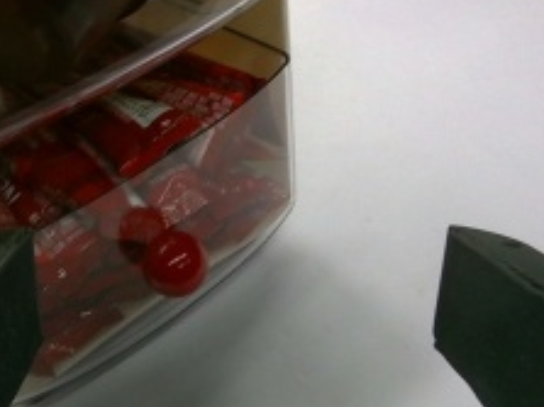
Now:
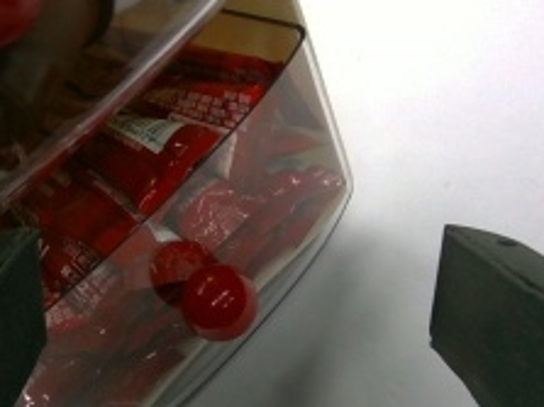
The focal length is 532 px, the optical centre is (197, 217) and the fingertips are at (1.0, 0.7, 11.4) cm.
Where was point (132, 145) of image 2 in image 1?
[122, 117]
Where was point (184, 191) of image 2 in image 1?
[157, 168]
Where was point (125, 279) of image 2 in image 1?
[93, 231]
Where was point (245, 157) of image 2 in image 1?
[216, 151]
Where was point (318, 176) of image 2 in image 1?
[269, 186]
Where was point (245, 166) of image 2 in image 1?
[214, 159]
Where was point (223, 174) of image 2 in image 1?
[194, 161]
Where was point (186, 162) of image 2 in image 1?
[167, 141]
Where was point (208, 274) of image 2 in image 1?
[171, 237]
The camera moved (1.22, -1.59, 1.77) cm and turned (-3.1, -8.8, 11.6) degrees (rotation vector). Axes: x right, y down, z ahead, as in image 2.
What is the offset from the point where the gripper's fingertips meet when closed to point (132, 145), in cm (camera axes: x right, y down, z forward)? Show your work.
Match in image 1: (122, 117)
Lens distortion: small
Without the rotation = (122, 117) rotated by (3.1, 8.8, -11.6) degrees = (182, 97)
Disparity in x = 182 - 132 = 50 px
Pixels from centre = 182 - 197 = -15 px
Depth = (focal length × move right - pixels from centre × move ahead) / disparity = (532 × 1.22 - (-15) × 1.77) / 50 = (649.04 - (-26.55)) / 50 = 675.59 / 50 = 13.5 cm
Right of the camera = (x - centre x) × depth / focal length = (132 - 197) × 13.5 / 532 = -1.6 cm
Down from the camera = (y - centre y) × depth / focal length = (145 - 217) × 13.5 / 532 = -1.8 cm
From the fingertips = (right, down, depth) - fingertips = (-1.6, -1.8, 13.5) - (1.0, 0.7, 11.4) = (-2.6, -2.5, 2.1) cm
If I closed now, would that point be between the fingertips? no
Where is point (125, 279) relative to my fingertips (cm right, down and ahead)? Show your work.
Match in image 1: (93, 231)
Lens distortion: small
Without the rotation = (93, 231) rotated by (3.1, 8.8, -11.6) degrees = (177, 214)
Disparity in y = 214 - 279 = -65 px
Pixels from centre = 214 - 217 = -3 px
Depth = (focal length × move down - pixels from centre × move ahead) / disparity = (532 × (-1.59) - (-3) × 1.77) / (-65) = (-845.88 - (-5.31)) / (-65) = -840.57 / (-65) = 12.9 cm
Right of the camera = (x - centre x) × depth / focal length = (125 - 197) × 12.9 / 532 = -1.7 cm
Down from the camera = (y - centre y) × depth / focal length = (279 - 217) × 12.9 / 532 = 1.5 cm
From the fingertips = (right, down, depth) - fingertips = (-1.7, 1.5, 12.9) - (1.0, 0.7, 11.4) = (-2.7, 0.8, 1.5) cm
If I closed now, would that point be between the fingertips? maybe
